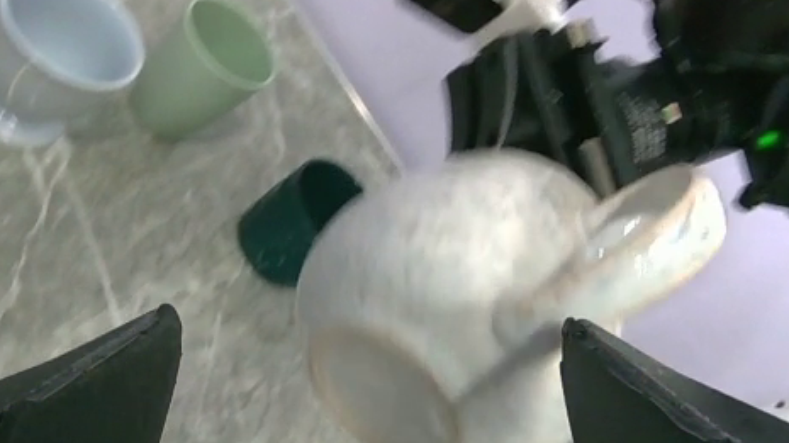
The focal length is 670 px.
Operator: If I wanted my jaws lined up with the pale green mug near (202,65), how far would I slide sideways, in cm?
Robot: The left-right offset of the pale green mug near (202,65) with respect to the end effector is 13.3 centimetres left.
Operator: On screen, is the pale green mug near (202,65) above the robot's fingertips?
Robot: Yes.
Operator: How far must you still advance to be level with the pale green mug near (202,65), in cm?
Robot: To be level with the pale green mug near (202,65), the gripper must still advance 31.2 centimetres.
